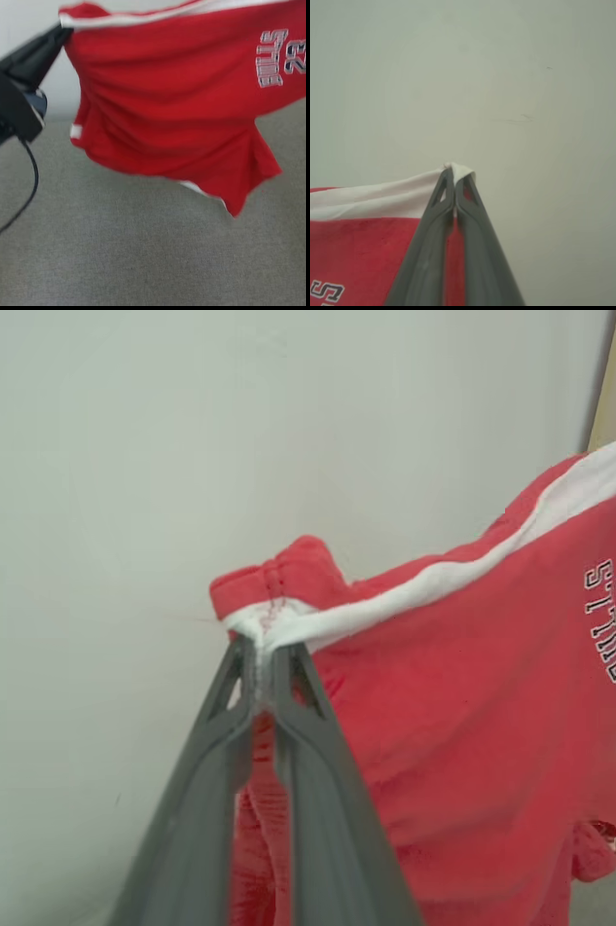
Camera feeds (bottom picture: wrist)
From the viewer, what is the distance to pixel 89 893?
0.537 m

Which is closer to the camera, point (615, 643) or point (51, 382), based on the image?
point (615, 643)

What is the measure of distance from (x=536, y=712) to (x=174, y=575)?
39.7cm

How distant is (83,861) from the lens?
51.8 cm

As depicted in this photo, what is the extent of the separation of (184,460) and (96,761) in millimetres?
332

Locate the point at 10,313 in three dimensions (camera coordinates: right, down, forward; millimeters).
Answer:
(-221, -228, 319)

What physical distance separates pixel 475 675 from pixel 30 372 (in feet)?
1.281

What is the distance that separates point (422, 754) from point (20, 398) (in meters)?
0.393

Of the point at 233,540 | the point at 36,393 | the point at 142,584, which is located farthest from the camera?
the point at 233,540

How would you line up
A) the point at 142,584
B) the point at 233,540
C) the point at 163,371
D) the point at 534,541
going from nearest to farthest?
the point at 534,541 < the point at 163,371 < the point at 142,584 < the point at 233,540

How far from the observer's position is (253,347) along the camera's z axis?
18.35 inches

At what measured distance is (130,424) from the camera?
0.416 metres

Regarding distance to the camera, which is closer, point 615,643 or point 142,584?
point 615,643

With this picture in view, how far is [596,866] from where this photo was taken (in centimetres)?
49.8

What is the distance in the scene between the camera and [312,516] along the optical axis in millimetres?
616

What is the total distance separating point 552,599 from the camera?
19.1 centimetres

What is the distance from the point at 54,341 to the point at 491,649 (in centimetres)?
39.1

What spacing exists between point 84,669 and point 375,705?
0.398 meters

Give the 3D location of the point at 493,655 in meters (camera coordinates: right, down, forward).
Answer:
(0.061, 0.013, 0.168)

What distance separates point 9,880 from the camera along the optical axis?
455 mm

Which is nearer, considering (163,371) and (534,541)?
(534,541)

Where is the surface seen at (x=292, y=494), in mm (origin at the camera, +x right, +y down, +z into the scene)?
(-20, -151, 578)

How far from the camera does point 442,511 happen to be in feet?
2.774
